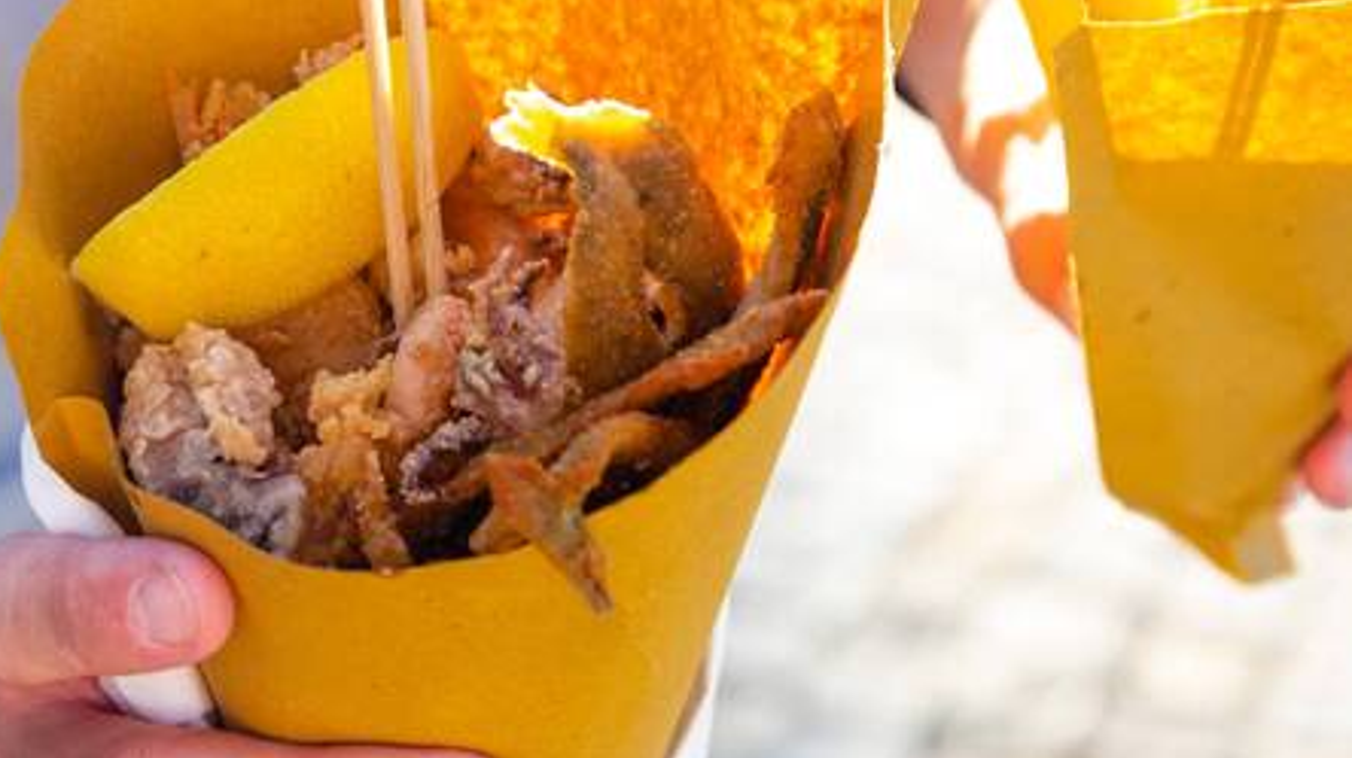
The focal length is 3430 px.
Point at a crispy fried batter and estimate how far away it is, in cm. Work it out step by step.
Location: (662, 382)
Opposite edges: (440, 494), (826, 296)
Span in the image = sqrt((826 - 440)^2 + (494 - 296)^2) = 434 px
Physical span ≈ 6.1 cm
Depth = focal length * physical span / span in the image = 3430 * 6.1 / 434 = 48.2 cm
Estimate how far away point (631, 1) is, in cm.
54.2
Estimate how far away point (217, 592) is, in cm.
48.2
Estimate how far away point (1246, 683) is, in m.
1.021
